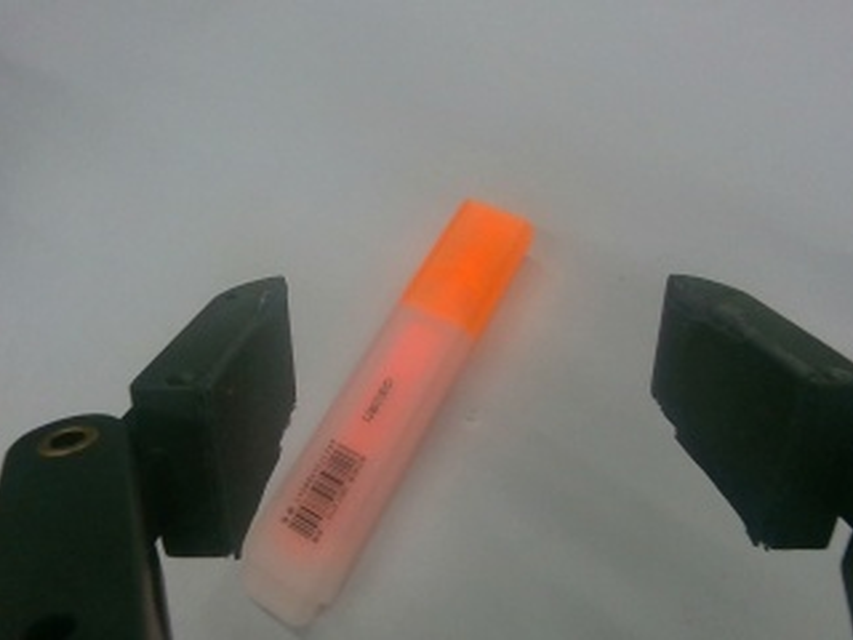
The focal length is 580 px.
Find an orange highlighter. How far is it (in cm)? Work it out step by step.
Pixel: (310, 529)
Endpoints: (344, 387), (423, 431)
Size in pixels = sqrt((423 - 344)^2 + (431 - 387)^2) = 90 px
Actual size ≈ 2.3 cm
Depth = focal length * actual size / size in pixels = 580 * 2.3 / 90 = 14.8 cm
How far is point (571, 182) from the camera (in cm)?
19.1
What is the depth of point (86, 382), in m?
0.17
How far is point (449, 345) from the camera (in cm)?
15.4
